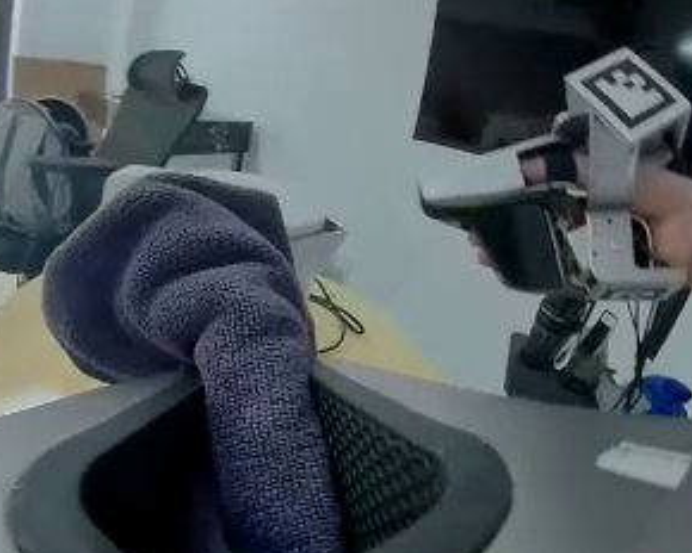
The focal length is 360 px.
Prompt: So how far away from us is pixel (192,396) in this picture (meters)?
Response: Approx. 0.092 m

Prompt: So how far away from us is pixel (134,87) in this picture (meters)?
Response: Approx. 1.034 m

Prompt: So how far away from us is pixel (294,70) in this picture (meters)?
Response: Approx. 1.278 m

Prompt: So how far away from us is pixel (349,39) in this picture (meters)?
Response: Approx. 1.133 m

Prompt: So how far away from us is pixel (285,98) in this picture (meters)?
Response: Approx. 1.344 m

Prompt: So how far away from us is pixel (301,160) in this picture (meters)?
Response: Approx. 1.398 m

